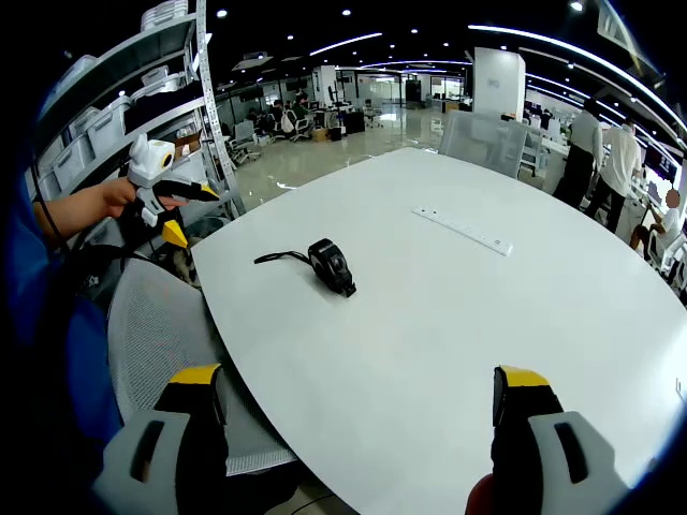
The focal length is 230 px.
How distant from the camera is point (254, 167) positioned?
3855 millimetres

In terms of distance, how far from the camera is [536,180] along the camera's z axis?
2132 mm

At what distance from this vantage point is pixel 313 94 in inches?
205.10

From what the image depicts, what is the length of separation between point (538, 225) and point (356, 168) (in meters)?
0.74

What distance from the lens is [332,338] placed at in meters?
0.36

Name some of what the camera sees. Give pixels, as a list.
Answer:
- mesh chair (151, 323)

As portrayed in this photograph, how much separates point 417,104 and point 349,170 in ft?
21.23

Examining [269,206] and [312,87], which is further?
[312,87]

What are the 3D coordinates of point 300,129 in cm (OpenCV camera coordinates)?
(-129.3, -330.1, 486.1)

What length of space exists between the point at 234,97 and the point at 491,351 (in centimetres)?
726.2

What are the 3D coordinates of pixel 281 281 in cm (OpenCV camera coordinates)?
(-15.0, 4.0, 47.0)

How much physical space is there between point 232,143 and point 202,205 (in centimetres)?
414.3

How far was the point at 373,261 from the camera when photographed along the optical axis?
48.9 cm

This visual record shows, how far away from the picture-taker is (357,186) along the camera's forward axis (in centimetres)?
77.8

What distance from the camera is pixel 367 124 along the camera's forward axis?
5.22 meters

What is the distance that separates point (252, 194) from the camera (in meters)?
2.90

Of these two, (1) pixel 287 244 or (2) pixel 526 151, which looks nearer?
(1) pixel 287 244

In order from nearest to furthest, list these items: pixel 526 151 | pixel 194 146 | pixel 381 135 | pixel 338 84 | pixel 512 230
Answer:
1. pixel 512 230
2. pixel 194 146
3. pixel 526 151
4. pixel 381 135
5. pixel 338 84
